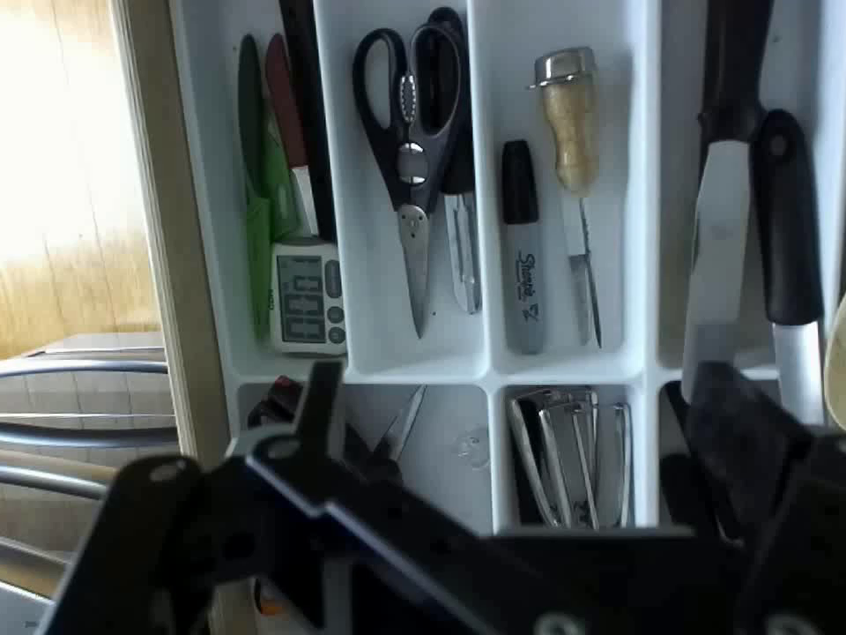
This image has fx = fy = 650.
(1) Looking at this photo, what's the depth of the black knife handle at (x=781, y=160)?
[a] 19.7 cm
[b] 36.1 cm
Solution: [b] 36.1 cm
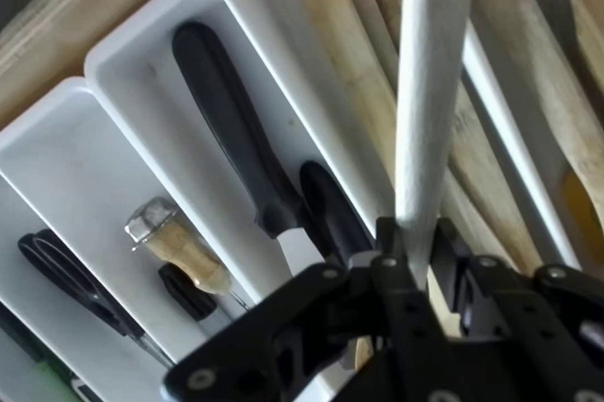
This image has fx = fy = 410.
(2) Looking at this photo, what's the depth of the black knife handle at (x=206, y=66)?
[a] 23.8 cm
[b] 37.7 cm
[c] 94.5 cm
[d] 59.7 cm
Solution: [a] 23.8 cm
